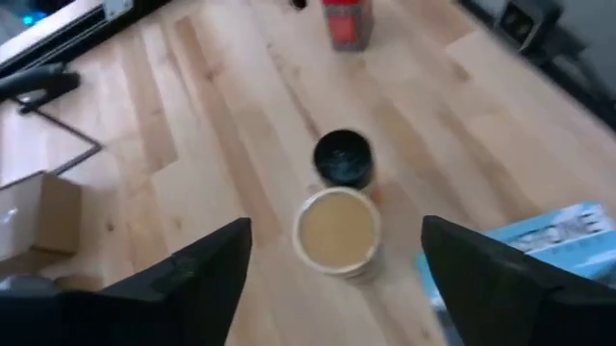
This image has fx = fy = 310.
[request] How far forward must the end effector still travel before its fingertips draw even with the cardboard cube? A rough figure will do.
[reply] 22 centimeters.
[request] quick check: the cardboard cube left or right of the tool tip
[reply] Left.
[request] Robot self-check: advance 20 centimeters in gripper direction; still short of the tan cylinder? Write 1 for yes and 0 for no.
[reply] 0
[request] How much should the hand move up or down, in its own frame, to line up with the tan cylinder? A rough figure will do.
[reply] Down 5 centimeters.
